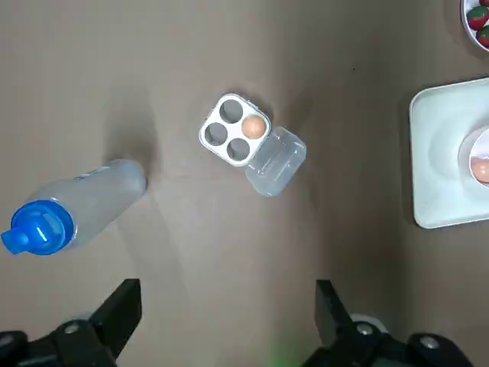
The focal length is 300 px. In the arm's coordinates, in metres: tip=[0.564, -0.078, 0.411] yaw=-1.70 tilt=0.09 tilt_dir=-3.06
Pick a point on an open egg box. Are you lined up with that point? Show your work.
Open egg box: at (234, 139)
Where the gripper would land: (240, 167)
Error right in the image ≈ -0.010 m
Error up in the image ≈ 0.054 m
Image right, in the arm's axes = (cos(yaw), sin(yaw)) = (cos(-1.70), sin(-1.70)) = (-0.129, -0.992)
Image up, in the arm's axes = (-sin(yaw), cos(yaw)) = (0.992, -0.129)
Move = error right × image right + error up × image up = -0.010 × (-0.129, -0.992) + 0.054 × (0.992, -0.129) = (0.055, 0.003) m
New position = tip + move = (0.564, -0.078) + (0.055, 0.003) = (0.619, -0.075) m
Distance to move = √(0.055² + 0.003²) = 0.055 m
Lined up (within 0.02 m)? 0.055 ≥ 0.02, so no
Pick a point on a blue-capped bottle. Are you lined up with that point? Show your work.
Blue-capped bottle: at (77, 210)
Where the gripper would land: (240, 167)
Error right in the image ≈ -0.191 m
Error up in the image ≈ -0.017 m
Image right, in the arm's axes = (cos(yaw), sin(yaw)) = (cos(-1.70), sin(-1.70)) = (-0.129, -0.992)
Image up, in the arm's axes = (-sin(yaw), cos(yaw)) = (0.992, -0.129)
Move = error right × image right + error up × image up = -0.191 × (-0.129, -0.992) + (-0.017) × (0.992, -0.129) = (0.008, 0.192) m
New position = tip + move = (0.564, -0.078) + (0.008, 0.192) = (0.572, 0.114) m
Distance to move = √(0.008² + 0.192²) = 0.192 m
Lined up (within 0.02 m)? 0.192 ≥ 0.02, so no
